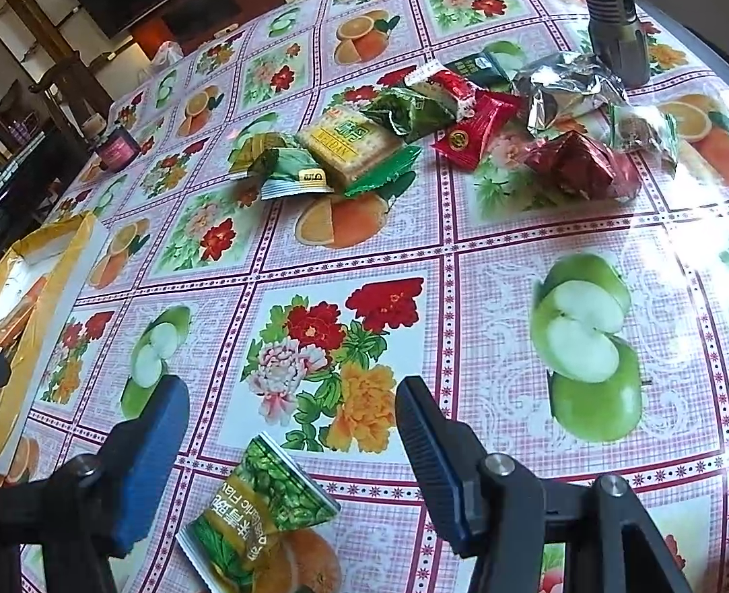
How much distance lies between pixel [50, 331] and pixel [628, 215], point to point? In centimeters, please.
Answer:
44.1 centimeters
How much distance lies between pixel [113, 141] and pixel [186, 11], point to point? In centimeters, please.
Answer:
227.3 centimeters
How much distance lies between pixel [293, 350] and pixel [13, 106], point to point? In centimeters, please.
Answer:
380.9 centimeters
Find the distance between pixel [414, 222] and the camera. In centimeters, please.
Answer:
23.4 centimeters
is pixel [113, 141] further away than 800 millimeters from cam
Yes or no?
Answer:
No
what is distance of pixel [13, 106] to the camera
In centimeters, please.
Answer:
223.4 centimeters
